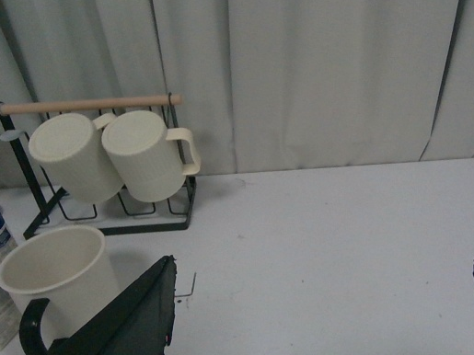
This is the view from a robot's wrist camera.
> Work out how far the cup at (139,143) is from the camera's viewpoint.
42.6 centimetres.
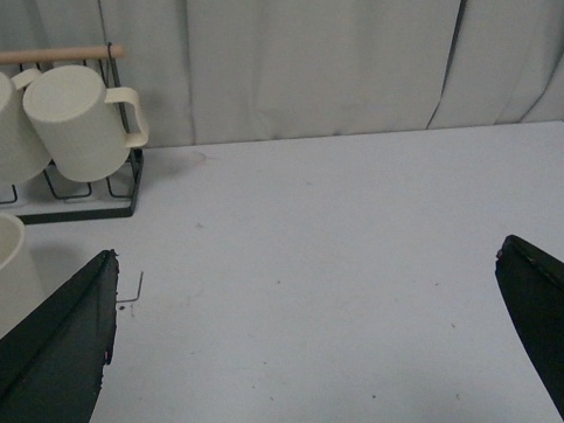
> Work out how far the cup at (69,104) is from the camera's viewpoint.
42.7 centimetres.
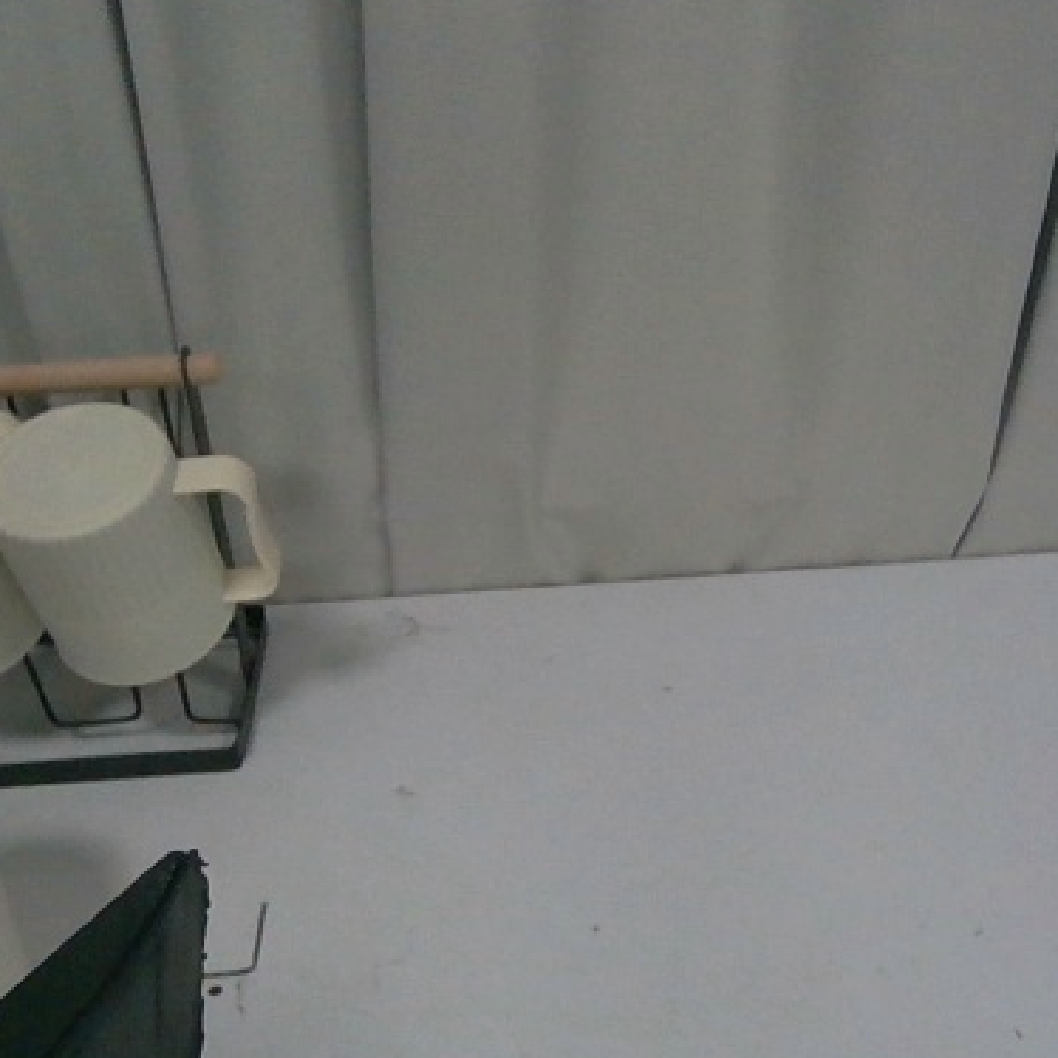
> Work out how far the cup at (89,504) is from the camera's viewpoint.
42.5 centimetres.
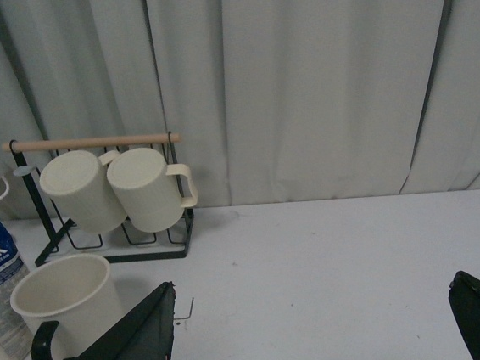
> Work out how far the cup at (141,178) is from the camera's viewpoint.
42.7 centimetres.
